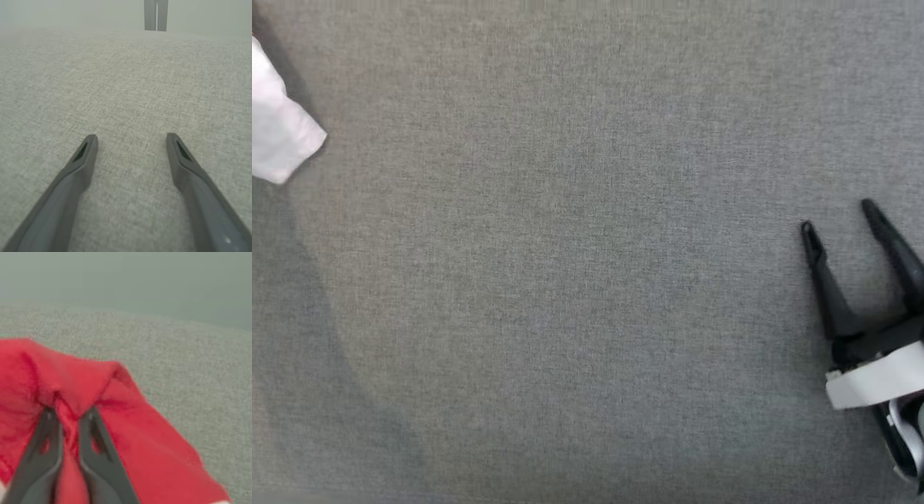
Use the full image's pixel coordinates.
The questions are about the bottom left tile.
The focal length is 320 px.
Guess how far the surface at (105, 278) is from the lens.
55.3 centimetres
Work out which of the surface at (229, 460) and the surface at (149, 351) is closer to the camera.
The surface at (229, 460)
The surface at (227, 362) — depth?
23.7 centimetres
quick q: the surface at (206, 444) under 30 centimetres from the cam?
Yes
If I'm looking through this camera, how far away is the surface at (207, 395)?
21.2 centimetres
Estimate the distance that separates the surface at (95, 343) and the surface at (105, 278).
34.4 centimetres
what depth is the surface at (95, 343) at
24.1 centimetres
